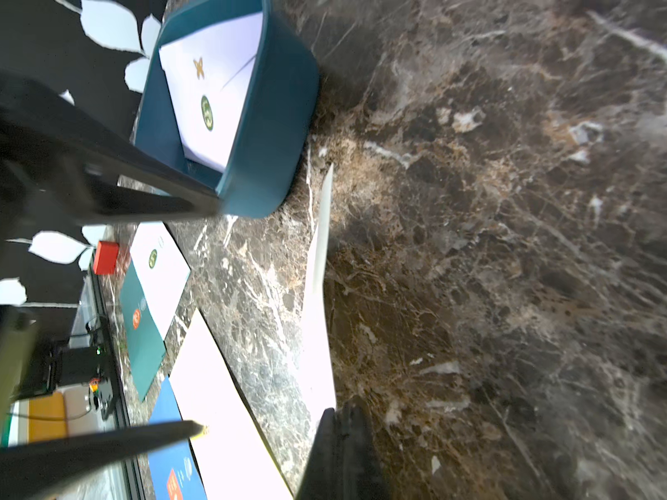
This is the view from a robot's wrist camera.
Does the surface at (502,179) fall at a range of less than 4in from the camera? Nope
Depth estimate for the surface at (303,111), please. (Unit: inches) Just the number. 8.8
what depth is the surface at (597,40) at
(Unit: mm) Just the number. 126
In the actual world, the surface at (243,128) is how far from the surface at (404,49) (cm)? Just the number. 11.9
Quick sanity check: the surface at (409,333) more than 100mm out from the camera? Yep
